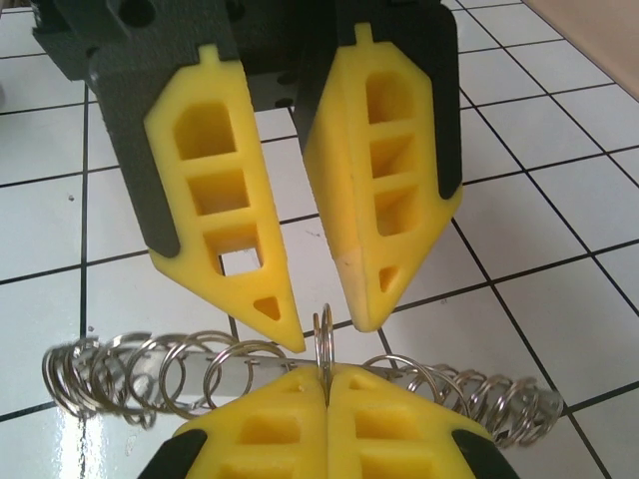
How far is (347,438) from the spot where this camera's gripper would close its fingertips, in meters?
0.032

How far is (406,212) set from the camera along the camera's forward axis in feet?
0.313

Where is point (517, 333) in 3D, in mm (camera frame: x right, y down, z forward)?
(147, 67, 289)

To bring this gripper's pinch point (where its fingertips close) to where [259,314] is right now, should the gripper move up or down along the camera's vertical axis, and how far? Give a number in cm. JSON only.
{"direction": "up", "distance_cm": 1.9}

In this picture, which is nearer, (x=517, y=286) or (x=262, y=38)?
(x=262, y=38)

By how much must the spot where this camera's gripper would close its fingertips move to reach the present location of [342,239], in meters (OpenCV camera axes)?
(0.004, -0.035, 0.008)

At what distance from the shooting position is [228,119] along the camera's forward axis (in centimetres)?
7.8

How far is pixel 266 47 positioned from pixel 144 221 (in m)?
0.056

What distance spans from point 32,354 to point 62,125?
0.762 feet

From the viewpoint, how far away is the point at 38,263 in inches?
11.71

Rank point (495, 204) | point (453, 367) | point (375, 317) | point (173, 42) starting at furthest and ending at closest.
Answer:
point (495, 204) → point (453, 367) → point (375, 317) → point (173, 42)

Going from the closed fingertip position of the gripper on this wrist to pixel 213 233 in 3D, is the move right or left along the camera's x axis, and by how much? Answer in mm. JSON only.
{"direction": "left", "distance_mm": 24}

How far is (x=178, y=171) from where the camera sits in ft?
0.247

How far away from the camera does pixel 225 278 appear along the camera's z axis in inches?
3.22

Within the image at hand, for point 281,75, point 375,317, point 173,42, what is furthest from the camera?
point 281,75

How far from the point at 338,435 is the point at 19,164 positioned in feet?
1.344

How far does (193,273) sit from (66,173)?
341mm

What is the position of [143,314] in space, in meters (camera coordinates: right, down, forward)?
(-0.126, 0.051, 0.280)

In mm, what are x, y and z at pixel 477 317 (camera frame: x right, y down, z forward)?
(119, 56, 295)

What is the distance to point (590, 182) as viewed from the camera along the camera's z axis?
0.380m

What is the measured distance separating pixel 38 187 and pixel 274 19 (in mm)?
338

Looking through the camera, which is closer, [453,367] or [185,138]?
[185,138]

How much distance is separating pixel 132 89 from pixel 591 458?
31.5 cm

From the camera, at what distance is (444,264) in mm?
319

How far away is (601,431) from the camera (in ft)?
0.836

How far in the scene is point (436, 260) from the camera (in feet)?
1.050

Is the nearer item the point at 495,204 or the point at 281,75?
the point at 281,75
